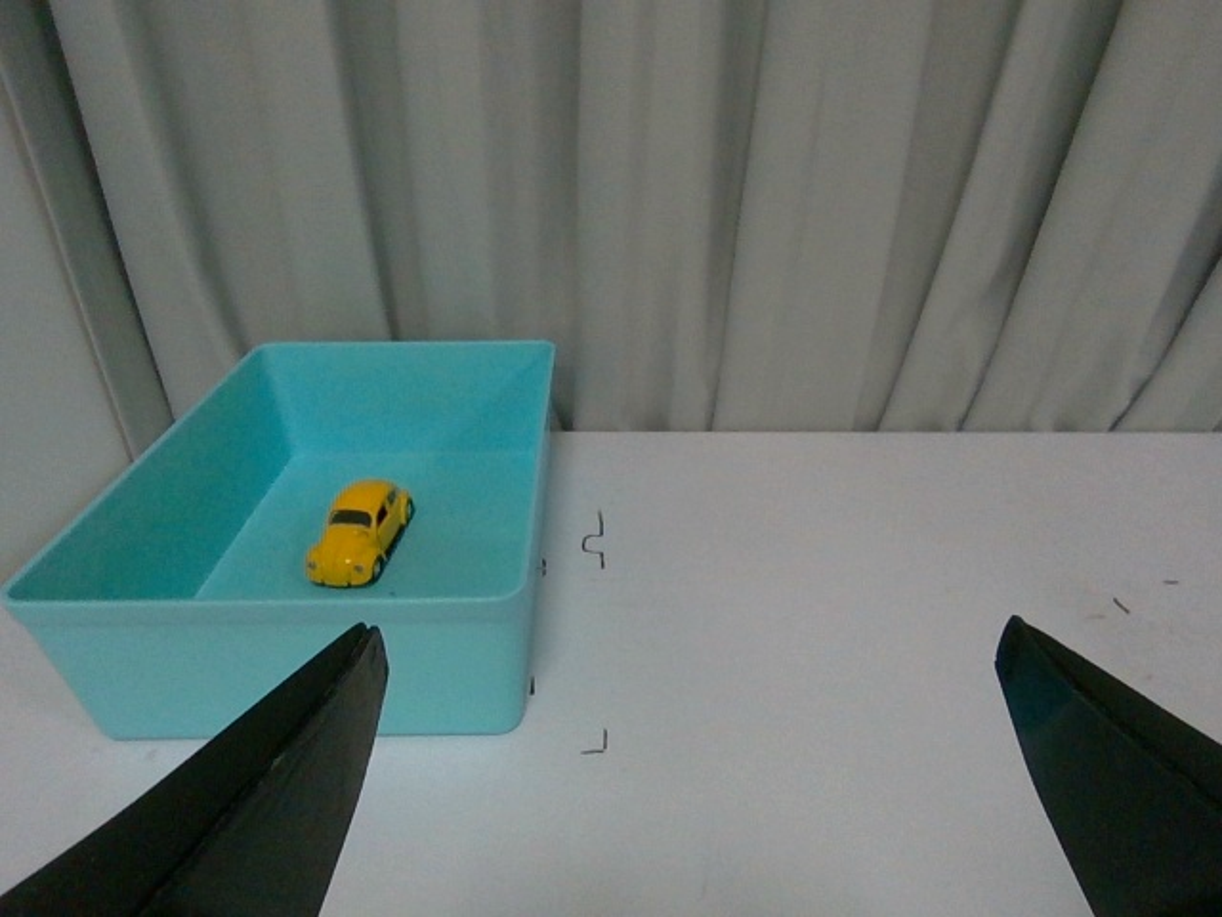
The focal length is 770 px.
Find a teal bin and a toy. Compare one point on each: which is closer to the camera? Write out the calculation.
Teal bin: at (121, 583), depth ≈ 42.9 cm
Toy: at (371, 514), depth ≈ 48.9 cm
Compare the depths: 42.9 < 48.9
Closer: teal bin
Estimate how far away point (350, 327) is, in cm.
59.1
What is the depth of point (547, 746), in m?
0.396
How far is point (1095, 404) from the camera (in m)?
0.635
